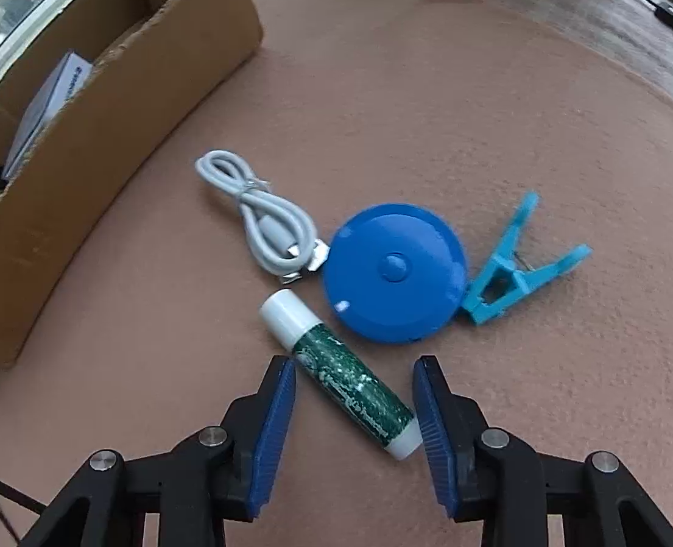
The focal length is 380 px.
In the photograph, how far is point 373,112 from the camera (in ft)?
0.529

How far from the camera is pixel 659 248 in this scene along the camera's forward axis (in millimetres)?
118

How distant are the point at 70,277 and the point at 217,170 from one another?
10.8 cm

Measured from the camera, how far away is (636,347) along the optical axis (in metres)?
0.111

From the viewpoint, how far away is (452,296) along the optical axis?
0.391 ft

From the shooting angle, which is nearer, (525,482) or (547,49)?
(525,482)

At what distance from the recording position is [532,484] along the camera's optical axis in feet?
0.194

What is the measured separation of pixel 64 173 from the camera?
0.135 m

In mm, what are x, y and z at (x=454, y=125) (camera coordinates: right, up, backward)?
(52, 66, -152)

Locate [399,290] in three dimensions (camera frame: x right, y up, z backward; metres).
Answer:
(0.021, -0.006, -0.122)

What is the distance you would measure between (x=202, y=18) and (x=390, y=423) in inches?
7.47

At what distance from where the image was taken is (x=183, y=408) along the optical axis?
13.8 centimetres

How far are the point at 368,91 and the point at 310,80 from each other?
0.032m

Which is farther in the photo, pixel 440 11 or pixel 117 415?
pixel 440 11

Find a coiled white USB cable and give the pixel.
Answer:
[260,215]

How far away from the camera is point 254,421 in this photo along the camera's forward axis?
3.35 inches

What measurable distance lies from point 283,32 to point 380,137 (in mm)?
107

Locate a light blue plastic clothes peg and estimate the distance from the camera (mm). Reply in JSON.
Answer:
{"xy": [513, 273], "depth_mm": 116}
